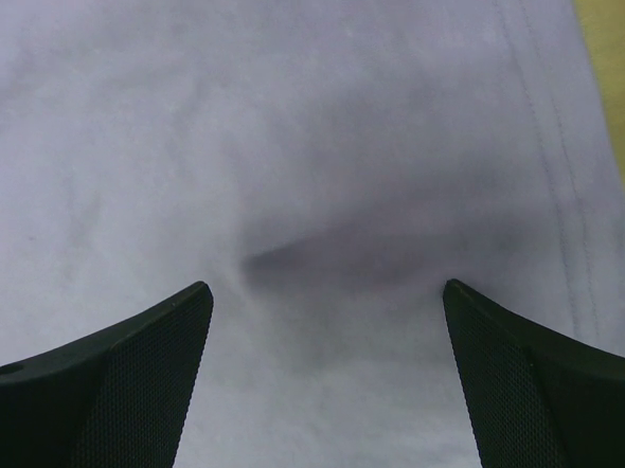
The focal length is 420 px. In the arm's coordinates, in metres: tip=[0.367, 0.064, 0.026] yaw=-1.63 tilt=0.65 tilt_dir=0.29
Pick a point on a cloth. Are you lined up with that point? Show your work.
Cloth: pixel (319, 148)
Spot straight below the gripper: (335, 276)
Gap right in the image ~ -0.005 m
Gap up in the image ~ 0.050 m
Image right, in the arm's axes = (cos(yaw), sin(yaw)) = (cos(-1.63), sin(-1.63)) = (-0.059, -0.998)
Image up, in the arm's axes = (-sin(yaw), cos(yaw)) = (0.998, -0.059)
Move = gap right * image right + gap up * image up = -0.005 * (-0.059, -0.998) + 0.050 * (0.998, -0.059) = (0.050, 0.002) m
New position = tip + move = (0.367, 0.064) + (0.050, 0.002) = (0.417, 0.066) m
Distance to move = sqrt(0.050**2 + 0.002**2) = 0.050 m
Lined up (within 0.02 m)? 0.050 >= 0.02, so no
